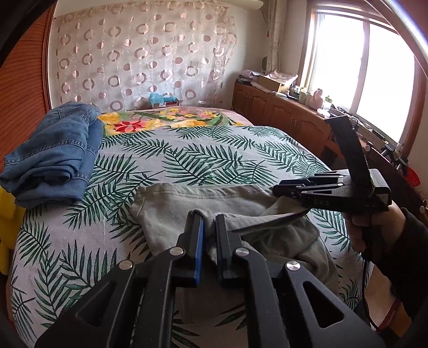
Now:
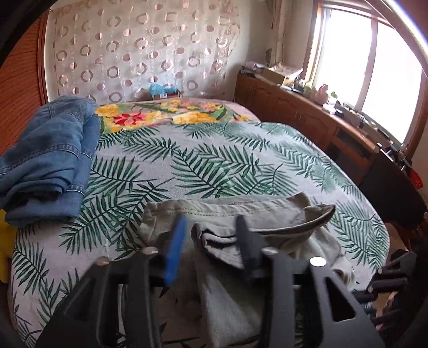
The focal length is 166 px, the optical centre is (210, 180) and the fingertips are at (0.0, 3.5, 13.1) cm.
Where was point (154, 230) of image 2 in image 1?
[142, 208]
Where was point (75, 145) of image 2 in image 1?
[82, 141]
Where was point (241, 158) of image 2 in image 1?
[225, 155]
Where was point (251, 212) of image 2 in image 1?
[226, 197]
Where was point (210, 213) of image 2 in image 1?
[190, 195]
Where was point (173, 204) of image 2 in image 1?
[158, 187]
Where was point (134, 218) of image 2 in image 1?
[128, 200]
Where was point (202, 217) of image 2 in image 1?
[182, 198]
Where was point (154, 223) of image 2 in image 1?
[142, 203]
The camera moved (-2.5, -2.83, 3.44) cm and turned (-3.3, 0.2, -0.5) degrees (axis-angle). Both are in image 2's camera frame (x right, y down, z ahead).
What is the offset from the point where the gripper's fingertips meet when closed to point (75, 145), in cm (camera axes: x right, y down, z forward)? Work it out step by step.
Match in image 1: (82, 141)
Lens distortion: too large to triangulate
Depth: about 15.6 cm
Right of the camera: about -17.2 cm
Down from the camera: about -4.4 cm
From the fingertips = (right, down, depth) - fingertips = (-17.2, -4.4, 15.6) - (0.0, 3.5, 13.1) = (-17.2, -7.9, 2.5) cm
If I closed now, would that point be between the fingertips? no
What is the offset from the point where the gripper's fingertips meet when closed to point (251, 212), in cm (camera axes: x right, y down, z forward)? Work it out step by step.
Match in image 1: (226, 197)
Lens distortion: small
With the camera's turn undone = (226, 197) rotated by (3.3, -0.2, 0.5) degrees = (225, 188)
Shift in x = 225 - 251 = -26 px
Pixels from centre = 225 - 210 = 15 px
Depth = (focal length * move right - pixels from centre * move ahead) / shift = (166 * (-2.5) - 15 * 3.44) / (-26) = (-415 - 51.6) / (-26) = -466.6 / (-26) = 17.9 cm
Right of the camera: about 4.6 cm
Down from the camera: about 3.7 cm
From the fingertips = (right, down, depth) - fingertips = (4.6, 3.7, 17.9) - (0.0, 3.5, 13.1) = (4.6, 0.2, 4.8) cm
If I closed now, would that point be between the fingertips? no
